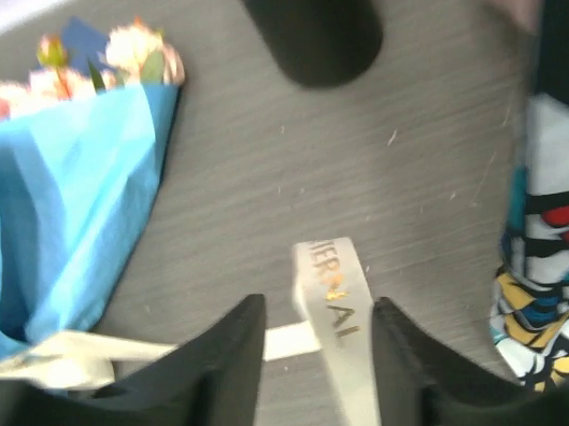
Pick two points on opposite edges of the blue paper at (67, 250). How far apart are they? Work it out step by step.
Actual size: about 19.6 cm
Edges: (26, 118), (91, 327)
Apparent size = sqrt((91 - 26)^2 + (327 - 118)^2) = 219 px
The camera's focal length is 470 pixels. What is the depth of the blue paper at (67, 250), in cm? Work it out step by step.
Distance from the camera = focal length * actual size / apparent size = 470 * 19.6 / 219 = 42.1 cm
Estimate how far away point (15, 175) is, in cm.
40.7
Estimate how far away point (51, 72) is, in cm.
44.9
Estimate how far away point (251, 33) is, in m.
0.457
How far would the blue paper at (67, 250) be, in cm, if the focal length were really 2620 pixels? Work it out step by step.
Distance from the camera = focal length * actual size / apparent size = 2620 * 19.6 / 219 = 234.5 cm
